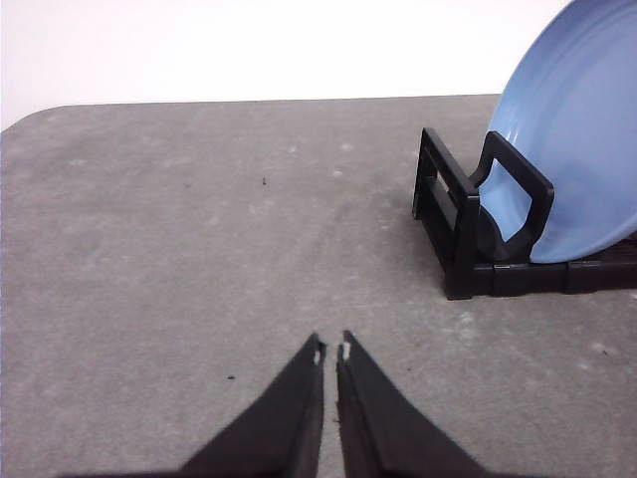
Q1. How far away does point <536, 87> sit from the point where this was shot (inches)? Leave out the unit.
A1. 14.8

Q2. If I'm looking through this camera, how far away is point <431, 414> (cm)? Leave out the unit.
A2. 23.5

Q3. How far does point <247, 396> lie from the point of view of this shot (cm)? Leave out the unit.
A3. 24.5

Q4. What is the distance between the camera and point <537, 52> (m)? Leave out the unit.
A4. 0.369

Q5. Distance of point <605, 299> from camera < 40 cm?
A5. yes

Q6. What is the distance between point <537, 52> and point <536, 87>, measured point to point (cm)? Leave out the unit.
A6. 2.7

